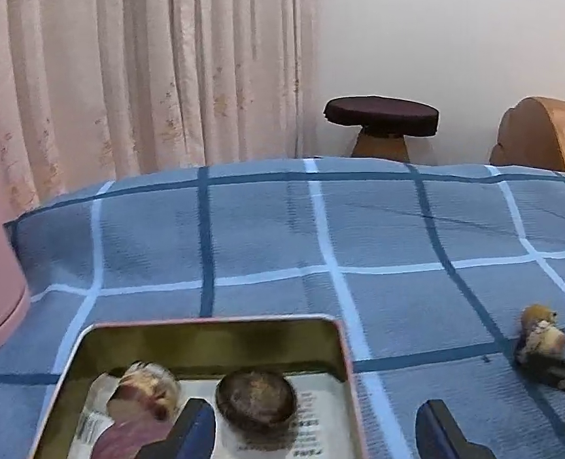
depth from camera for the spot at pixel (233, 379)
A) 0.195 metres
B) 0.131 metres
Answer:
A) 0.195 metres
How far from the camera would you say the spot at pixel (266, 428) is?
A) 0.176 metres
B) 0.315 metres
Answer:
A) 0.176 metres
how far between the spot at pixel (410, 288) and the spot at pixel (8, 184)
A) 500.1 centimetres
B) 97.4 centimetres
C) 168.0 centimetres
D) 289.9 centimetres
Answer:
B) 97.4 centimetres
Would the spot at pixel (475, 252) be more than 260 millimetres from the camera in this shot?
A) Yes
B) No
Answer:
A) Yes
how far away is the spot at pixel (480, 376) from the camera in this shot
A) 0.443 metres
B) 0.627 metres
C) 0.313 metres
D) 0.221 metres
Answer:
D) 0.221 metres
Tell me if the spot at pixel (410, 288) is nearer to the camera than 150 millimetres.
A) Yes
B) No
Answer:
B) No
